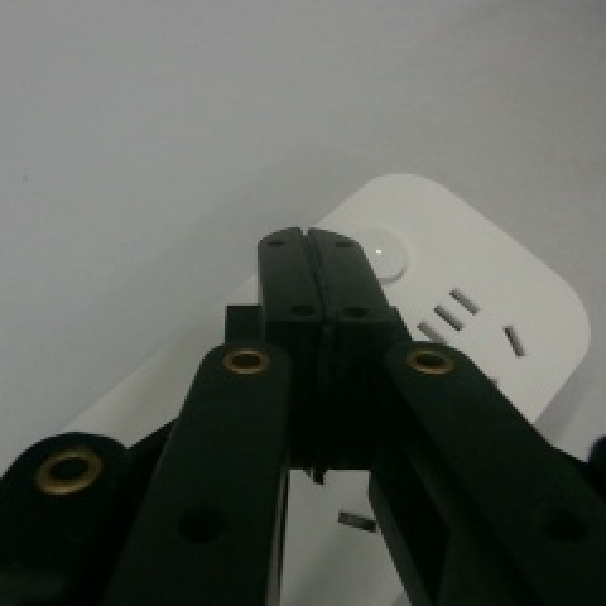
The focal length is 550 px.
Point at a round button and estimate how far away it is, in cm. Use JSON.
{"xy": [382, 246], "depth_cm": 13.5}
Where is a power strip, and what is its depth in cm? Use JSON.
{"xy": [478, 296], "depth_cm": 13.3}
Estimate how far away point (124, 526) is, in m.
0.061
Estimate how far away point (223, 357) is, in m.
0.078
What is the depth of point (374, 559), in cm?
10.5
